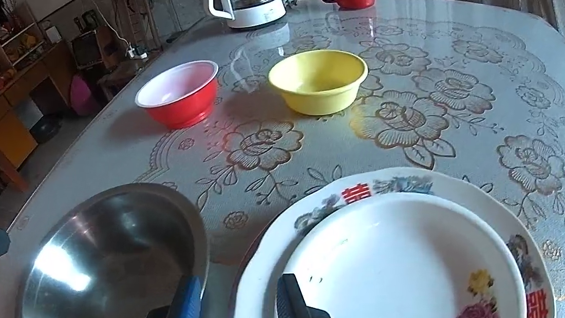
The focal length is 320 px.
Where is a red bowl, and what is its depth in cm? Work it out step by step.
Pixel: (183, 105)
Edges: (146, 111), (216, 82)
Size in pixels = sqrt((216 - 146)**2 + (111 - 82)**2) = 76 px
Actual size ~ 9.1 cm
Depth = focal length * actual size / size in pixels = 320 * 9.1 / 76 = 38.3 cm
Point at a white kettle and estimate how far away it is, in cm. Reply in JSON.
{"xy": [251, 0], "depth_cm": 57.3}
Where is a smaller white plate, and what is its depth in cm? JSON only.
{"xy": [411, 274], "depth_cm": 18.0}
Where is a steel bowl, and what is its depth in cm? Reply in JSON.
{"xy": [114, 260], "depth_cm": 27.0}
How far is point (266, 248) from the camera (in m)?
0.199
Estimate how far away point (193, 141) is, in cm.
37.7
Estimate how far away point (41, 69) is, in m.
2.264
